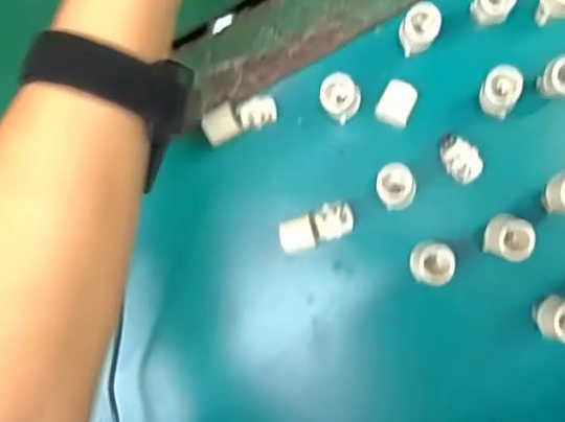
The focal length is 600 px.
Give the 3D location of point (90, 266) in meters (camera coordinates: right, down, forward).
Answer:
(-0.074, 0.022, 0.233)

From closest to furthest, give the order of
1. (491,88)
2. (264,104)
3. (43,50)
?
(43,50), (491,88), (264,104)

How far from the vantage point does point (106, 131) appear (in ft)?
0.764

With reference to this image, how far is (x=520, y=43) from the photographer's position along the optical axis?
0.367m

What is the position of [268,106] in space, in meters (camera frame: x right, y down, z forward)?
(-0.009, -0.064, 0.365)

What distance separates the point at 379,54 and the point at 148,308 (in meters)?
0.216

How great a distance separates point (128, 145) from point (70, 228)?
4.0 cm

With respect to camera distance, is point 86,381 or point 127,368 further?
point 127,368

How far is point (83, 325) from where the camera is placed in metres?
0.232

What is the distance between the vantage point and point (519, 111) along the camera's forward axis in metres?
0.369

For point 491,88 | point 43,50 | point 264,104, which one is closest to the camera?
point 43,50

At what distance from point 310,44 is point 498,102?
0.119 metres

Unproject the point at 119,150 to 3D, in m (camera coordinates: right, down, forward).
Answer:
(-0.064, -0.024, 0.239)

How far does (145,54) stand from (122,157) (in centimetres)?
4.5

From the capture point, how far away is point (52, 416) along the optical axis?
22.1 cm

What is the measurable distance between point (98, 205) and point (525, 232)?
0.710ft

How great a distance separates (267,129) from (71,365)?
202 millimetres

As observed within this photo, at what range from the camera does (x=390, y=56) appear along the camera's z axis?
0.374 metres

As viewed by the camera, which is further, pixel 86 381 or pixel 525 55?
pixel 525 55

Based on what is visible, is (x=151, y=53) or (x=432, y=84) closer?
(x=151, y=53)

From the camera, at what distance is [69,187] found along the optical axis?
22.5cm

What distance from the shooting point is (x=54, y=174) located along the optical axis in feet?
0.727

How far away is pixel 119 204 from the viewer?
0.242 m
